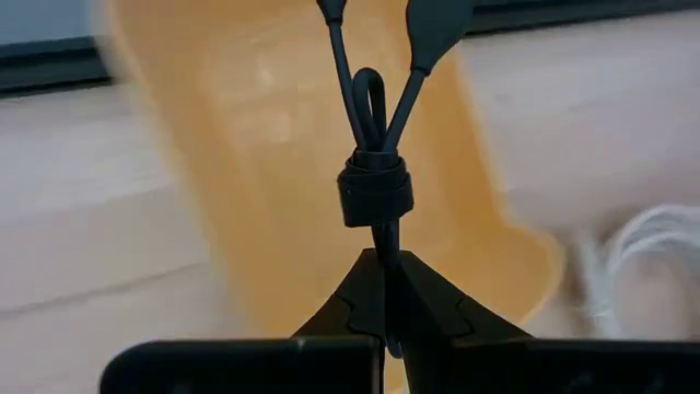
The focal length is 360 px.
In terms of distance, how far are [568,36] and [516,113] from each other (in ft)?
0.26

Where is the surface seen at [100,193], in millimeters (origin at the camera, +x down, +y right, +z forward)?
(-4, -145, 201)

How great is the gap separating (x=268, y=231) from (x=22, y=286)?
13.4cm

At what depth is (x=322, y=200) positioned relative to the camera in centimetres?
22.5

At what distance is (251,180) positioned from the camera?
0.21 meters

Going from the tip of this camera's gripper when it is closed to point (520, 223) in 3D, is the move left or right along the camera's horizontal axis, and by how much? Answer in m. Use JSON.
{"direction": "right", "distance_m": 0.114}

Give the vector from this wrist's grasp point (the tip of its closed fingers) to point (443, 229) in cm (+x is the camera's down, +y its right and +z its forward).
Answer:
(0.1, 5.2, 13.3)

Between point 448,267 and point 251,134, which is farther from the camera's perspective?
point 448,267

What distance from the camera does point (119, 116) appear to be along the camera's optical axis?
0.672ft

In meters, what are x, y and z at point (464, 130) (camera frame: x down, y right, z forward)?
(-0.041, 0.065, 0.207)

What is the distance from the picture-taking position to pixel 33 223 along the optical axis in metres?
0.19

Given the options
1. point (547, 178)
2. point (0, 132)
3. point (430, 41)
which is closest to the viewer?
point (430, 41)

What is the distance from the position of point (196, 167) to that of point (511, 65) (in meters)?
0.23

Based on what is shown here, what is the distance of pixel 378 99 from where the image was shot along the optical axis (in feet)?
0.31

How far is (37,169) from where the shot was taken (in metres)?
0.20

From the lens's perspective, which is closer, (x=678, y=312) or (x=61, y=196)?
(x=61, y=196)

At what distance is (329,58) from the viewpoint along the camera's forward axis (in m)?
0.23

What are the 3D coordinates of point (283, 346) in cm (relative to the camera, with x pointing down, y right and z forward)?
(1.5, -0.7, 3.6)

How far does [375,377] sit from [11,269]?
0.795ft

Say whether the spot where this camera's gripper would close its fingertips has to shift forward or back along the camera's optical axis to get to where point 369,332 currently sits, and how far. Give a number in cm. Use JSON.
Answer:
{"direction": "back", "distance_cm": 4.9}

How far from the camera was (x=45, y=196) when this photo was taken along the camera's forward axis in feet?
0.64

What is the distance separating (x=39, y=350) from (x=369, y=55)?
10.17 inches

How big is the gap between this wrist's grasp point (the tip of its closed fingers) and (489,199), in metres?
0.12

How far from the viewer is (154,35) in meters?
0.20

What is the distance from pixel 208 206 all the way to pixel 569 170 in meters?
0.26

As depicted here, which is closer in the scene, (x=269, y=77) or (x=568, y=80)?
(x=269, y=77)

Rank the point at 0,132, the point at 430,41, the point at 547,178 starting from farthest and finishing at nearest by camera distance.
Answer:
the point at 547,178, the point at 0,132, the point at 430,41
